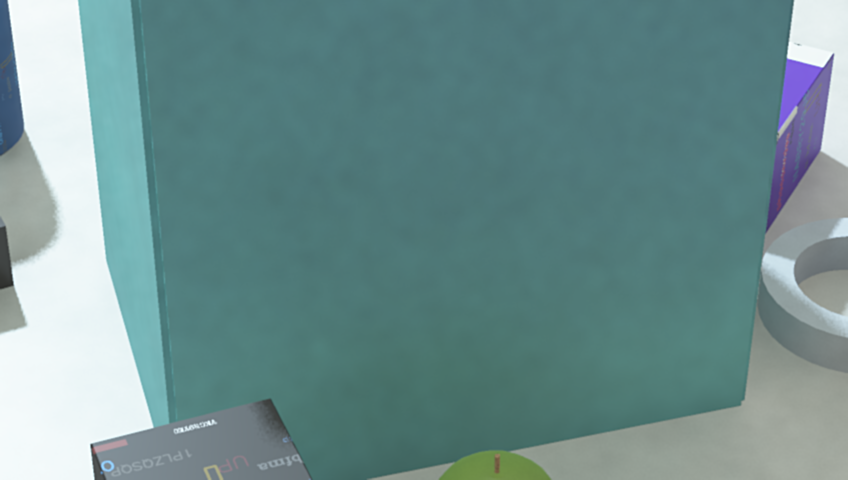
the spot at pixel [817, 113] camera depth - 1.261 meters
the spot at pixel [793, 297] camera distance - 1.141 meters
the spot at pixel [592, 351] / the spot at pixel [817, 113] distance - 0.290 meters
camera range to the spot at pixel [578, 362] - 1.054 meters
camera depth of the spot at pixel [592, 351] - 1.052 meters
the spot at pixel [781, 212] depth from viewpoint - 1.246 meters
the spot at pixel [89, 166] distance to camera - 1.282 meters
